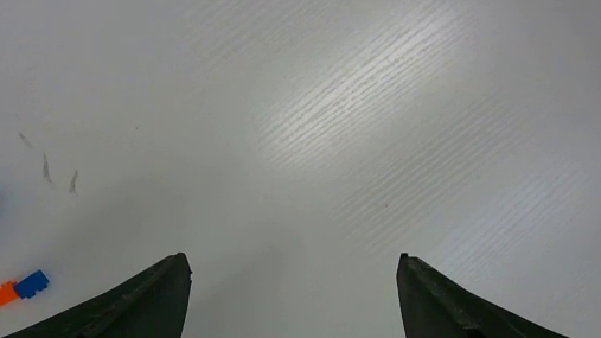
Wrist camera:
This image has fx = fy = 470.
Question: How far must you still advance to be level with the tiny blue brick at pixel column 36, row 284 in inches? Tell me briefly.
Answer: Roughly 2.5 inches ahead of the tips.

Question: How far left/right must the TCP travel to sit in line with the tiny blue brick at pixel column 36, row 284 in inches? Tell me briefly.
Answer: 6.3 inches left to line up with the tiny blue brick at pixel column 36, row 284.

